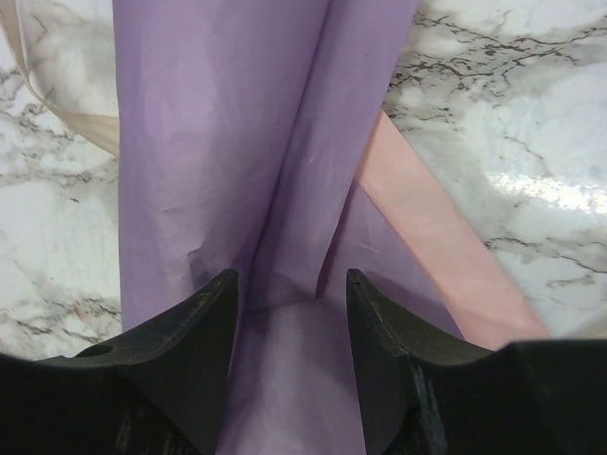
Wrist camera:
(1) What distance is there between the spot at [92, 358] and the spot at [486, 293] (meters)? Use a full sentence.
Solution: The Euclidean distance from the spot at [92, 358] to the spot at [486, 293] measures 0.136 meters.
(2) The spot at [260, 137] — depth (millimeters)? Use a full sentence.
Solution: Measured from the camera, the spot at [260, 137] is 142 millimeters away.
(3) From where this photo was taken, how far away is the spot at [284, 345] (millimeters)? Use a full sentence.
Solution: The distance between the lens and the spot at [284, 345] is 182 millimeters.
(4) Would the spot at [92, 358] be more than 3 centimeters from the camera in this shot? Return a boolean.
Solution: True
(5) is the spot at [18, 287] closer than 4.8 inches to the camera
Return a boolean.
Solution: False
